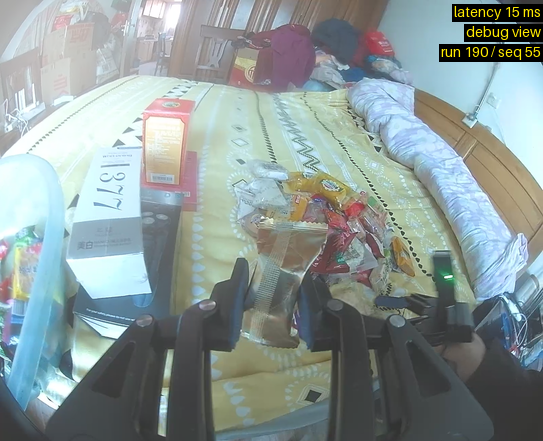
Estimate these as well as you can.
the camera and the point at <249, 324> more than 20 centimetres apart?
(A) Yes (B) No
B
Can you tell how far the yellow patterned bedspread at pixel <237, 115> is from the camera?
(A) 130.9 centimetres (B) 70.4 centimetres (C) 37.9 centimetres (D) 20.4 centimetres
B
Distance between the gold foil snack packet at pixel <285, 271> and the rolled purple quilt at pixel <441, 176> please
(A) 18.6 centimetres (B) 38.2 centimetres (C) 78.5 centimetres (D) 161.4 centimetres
C
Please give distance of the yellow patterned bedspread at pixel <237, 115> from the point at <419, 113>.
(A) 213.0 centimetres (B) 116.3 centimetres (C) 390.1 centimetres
B
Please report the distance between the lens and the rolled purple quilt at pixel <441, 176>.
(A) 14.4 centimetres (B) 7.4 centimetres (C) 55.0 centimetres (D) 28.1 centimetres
C
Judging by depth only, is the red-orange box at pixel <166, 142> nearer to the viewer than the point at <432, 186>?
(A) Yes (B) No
A
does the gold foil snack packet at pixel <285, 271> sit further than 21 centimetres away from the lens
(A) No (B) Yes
A
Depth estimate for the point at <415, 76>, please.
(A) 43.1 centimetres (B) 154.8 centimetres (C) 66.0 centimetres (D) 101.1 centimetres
D
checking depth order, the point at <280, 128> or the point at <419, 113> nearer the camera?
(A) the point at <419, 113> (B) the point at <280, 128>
B
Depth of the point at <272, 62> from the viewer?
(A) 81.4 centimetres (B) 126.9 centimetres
B
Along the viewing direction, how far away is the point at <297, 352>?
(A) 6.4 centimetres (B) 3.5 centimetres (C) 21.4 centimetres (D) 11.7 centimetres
C
